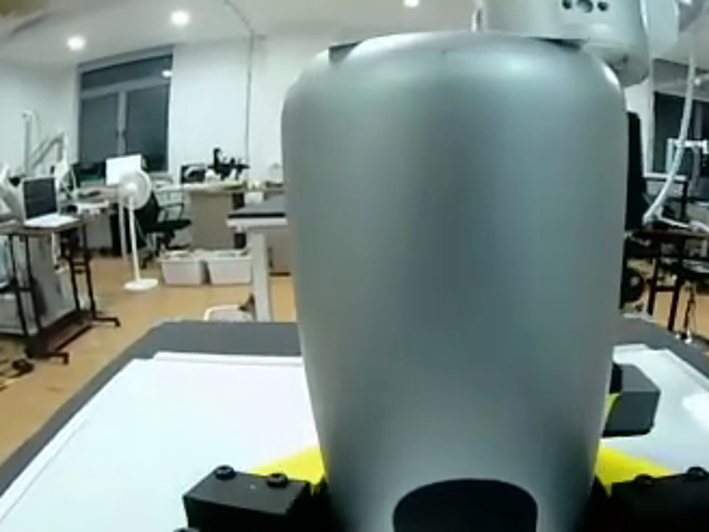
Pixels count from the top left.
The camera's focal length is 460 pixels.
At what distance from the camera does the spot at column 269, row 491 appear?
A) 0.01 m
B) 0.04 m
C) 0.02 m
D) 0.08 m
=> D)
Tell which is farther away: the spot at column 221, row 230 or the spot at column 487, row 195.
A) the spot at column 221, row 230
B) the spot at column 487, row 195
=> A)
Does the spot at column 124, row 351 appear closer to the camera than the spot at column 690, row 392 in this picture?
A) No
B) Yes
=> A)
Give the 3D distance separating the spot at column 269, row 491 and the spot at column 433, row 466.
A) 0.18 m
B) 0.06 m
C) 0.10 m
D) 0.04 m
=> D)
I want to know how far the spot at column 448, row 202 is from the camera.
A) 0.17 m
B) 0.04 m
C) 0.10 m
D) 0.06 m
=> D)
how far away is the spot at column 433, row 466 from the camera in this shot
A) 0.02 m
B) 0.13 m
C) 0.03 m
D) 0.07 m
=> D)
